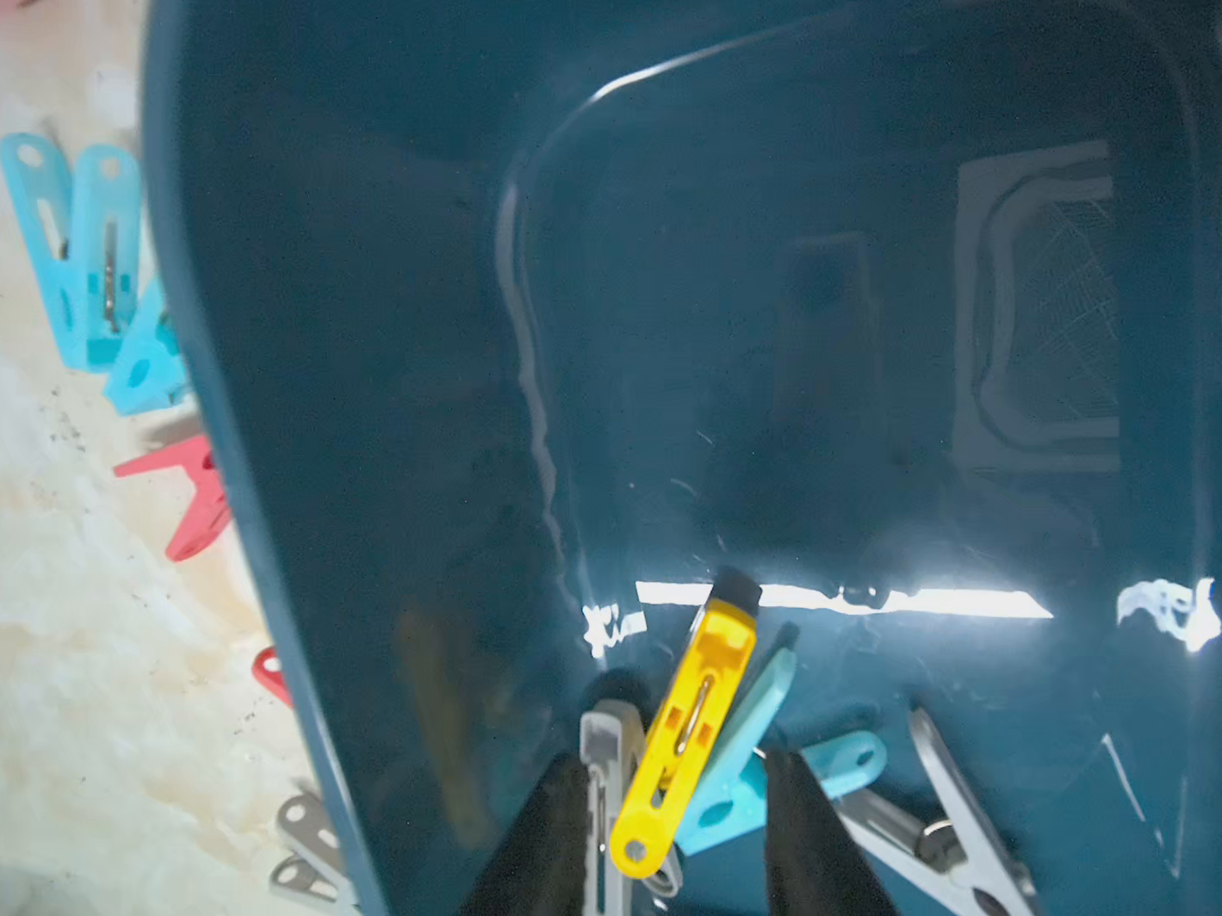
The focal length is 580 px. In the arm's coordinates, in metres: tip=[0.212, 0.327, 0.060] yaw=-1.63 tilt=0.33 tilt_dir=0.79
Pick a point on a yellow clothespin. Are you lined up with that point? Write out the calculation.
Yellow clothespin: at (689, 734)
Spot straight below the gripper: (727, 622)
Offset right in the image ≈ -0.008 m
Offset up in the image ≈ -0.023 m
Image right, in the arm's axes = (cos(yaw), sin(yaw)) = (cos(-1.63), sin(-1.63)) = (-0.059, -0.998)
Image up, in the arm's axes = (-sin(yaw), cos(yaw)) = (0.998, -0.059)
Move = offset right * image right + offset up * image up = -0.008 * (-0.059, -0.998) + (-0.023) * (0.998, -0.059) = (-0.022, 0.009) m
Target = tip + move = (0.212, 0.327) + (-0.022, 0.009) = (0.190, 0.336) m
Length of the move = sqrt((-0.022)^2 + 0.009^2) = 0.024 m
Lined up (within 0.02 m)? 0.024 >= 0.02, so no
